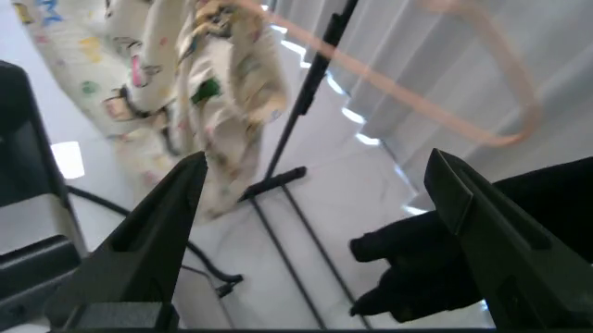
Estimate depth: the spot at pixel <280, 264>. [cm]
106.6 cm

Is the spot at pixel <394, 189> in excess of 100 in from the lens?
no

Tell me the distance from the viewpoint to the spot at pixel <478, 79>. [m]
1.058 m

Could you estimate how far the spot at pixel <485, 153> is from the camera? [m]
1.096 m

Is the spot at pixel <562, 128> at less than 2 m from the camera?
yes

